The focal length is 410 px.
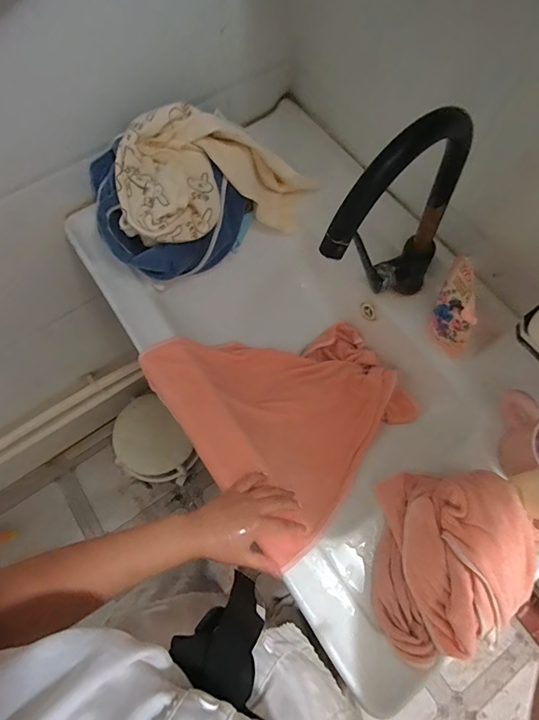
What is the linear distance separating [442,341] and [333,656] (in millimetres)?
417

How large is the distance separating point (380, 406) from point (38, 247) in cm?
62.0

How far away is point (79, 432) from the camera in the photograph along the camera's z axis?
1.19m

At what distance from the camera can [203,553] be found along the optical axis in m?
0.43

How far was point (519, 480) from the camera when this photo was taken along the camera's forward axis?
0.48 m

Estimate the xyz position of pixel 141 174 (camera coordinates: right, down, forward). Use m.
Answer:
(-0.170, -0.246, 0.537)

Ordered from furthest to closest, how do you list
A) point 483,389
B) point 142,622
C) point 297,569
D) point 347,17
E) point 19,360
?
point 19,360, point 347,17, point 483,389, point 297,569, point 142,622

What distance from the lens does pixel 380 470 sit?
1.904 feet

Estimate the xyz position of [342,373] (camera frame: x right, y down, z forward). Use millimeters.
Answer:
(117, 22, 655)

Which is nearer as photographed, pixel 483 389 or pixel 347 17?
pixel 483 389

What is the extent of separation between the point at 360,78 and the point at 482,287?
1.337 feet

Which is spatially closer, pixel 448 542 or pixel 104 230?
pixel 448 542

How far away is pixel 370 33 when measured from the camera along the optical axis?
0.63 meters

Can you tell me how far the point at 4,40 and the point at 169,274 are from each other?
30.6 centimetres

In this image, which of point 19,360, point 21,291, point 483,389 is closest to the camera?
point 483,389

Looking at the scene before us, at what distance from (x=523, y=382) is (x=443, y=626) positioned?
0.30m

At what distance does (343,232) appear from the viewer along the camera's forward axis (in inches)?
13.77

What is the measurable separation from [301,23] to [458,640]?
0.83 meters

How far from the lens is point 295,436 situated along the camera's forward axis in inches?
23.62

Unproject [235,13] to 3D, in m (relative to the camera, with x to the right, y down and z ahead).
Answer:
(-0.048, -0.492, 0.576)

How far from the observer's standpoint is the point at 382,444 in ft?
1.99

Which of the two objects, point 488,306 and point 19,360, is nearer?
point 488,306

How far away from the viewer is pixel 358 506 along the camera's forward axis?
1.762 ft
